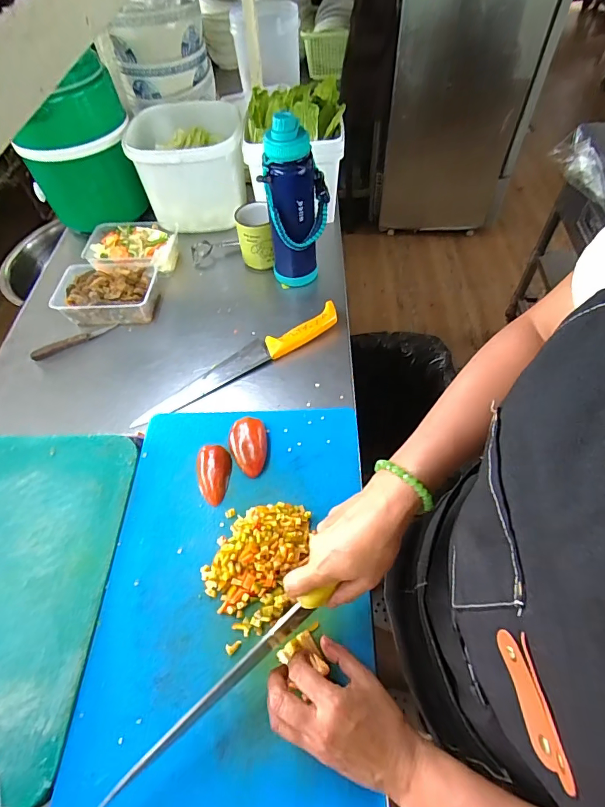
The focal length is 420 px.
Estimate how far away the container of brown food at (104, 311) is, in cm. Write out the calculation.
Edges: (52, 294), (157, 301)
Physical size: about 19.3 cm
Apparent size = sqrt((157 - 52)^2 + (301 - 294)^2) = 105 px
Depth = focal length * physical size / apparent size = 420 * 19.3 / 105 = 77.2 cm
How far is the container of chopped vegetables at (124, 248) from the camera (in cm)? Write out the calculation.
Edges: (83, 249), (179, 253)
Physical size: about 19.1 cm
Apparent size = sqrt((179 - 83)^2 + (253 - 249)^2) = 96 px
Depth = focal length * physical size / apparent size = 420 * 19.1 / 96 = 83.6 cm
